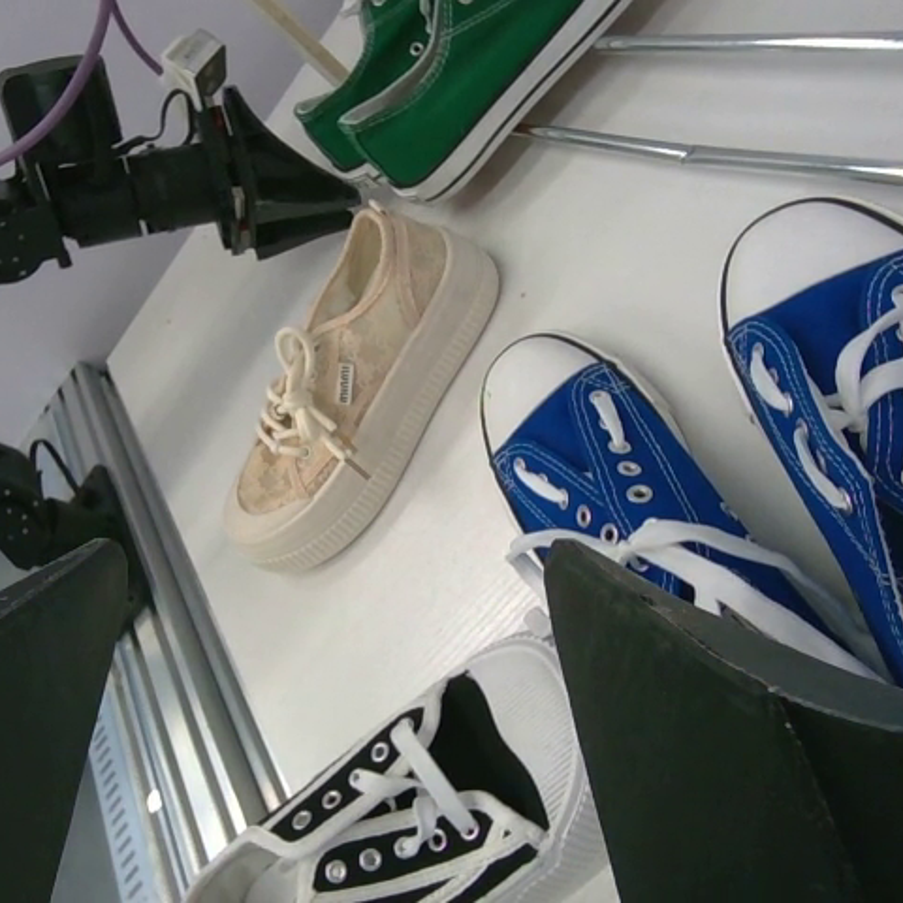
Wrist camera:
**Should the TCP slide left or right to align with the green sneaker at (495, 55)?**
right

**Identify whether the beige sneaker at (403, 309) is left or right of the gripper in the image.**
right

**Along the tool's pointing axis, how far past the tip is the blue sneaker at (834, 300)? (Unit: mm) Digits only.**
145

**Would you say the blue sneaker at (834, 300) is left or right of the gripper?**
right

**Please estimate how far the green sneaker at (495, 55) lies ahead of the gripper tips along its pointing axis. (Unit: mm) Digits only.**
384

